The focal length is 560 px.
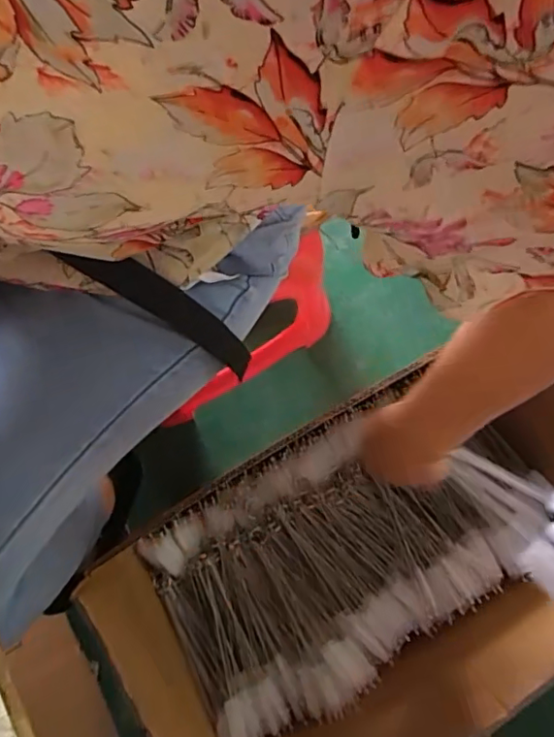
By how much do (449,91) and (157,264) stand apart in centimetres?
23.2

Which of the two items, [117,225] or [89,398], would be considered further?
[89,398]

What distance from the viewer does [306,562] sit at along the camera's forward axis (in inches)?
29.49

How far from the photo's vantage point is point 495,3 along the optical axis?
0.433 feet

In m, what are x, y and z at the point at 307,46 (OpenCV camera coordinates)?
(0.009, -0.093, 0.151)

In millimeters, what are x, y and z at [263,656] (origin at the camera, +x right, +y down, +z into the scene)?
(-17, 336, 716)

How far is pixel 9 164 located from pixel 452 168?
158 millimetres

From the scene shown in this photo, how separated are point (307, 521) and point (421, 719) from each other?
24.4 centimetres

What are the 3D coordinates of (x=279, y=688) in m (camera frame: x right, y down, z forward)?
(0.003, 0.365, 0.703)

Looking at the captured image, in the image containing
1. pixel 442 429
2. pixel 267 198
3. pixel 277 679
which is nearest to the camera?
pixel 267 198

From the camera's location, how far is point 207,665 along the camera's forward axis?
2.348 ft

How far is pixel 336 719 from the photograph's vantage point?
675mm

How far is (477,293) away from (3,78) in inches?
8.88

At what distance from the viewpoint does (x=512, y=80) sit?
0.506 ft

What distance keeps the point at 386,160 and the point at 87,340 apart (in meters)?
0.25

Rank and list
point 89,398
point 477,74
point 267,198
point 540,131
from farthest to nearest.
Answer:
point 89,398 > point 267,198 > point 540,131 > point 477,74

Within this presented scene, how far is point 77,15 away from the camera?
0.14 meters

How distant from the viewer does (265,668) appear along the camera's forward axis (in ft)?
2.34

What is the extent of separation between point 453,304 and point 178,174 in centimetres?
16.4

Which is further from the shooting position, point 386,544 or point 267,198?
point 386,544

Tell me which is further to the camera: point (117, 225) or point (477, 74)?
point (117, 225)

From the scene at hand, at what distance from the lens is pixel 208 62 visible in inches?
5.91

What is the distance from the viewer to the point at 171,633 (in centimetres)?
72.8
